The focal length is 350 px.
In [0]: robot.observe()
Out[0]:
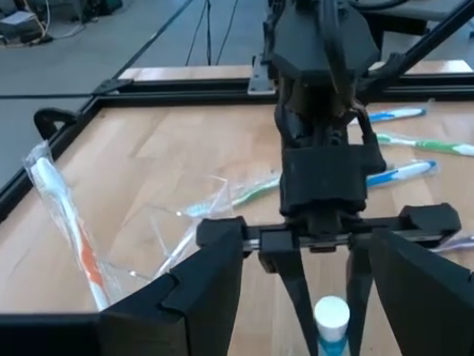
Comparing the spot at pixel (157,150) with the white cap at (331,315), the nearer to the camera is the white cap at (331,315).
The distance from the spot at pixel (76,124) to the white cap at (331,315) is 539mm.
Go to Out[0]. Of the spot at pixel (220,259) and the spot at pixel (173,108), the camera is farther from the spot at pixel (173,108).
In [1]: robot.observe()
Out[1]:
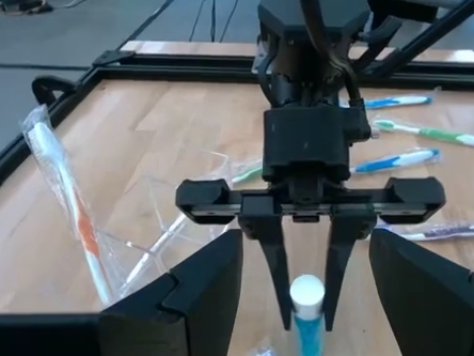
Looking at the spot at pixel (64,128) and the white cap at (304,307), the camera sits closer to the white cap at (304,307).
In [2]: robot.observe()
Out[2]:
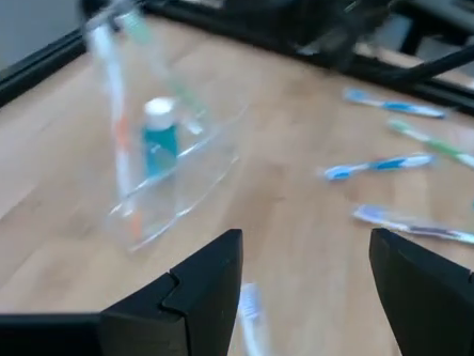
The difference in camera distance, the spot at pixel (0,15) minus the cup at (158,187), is 1889mm.
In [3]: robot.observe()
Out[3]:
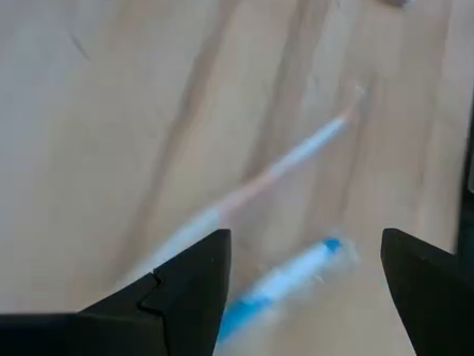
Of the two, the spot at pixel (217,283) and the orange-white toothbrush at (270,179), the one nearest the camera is the spot at pixel (217,283).
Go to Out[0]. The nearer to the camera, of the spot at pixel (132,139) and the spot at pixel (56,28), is the spot at pixel (132,139).
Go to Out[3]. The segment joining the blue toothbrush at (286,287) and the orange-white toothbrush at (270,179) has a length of 63mm.
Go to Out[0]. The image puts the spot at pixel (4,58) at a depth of 3618mm.
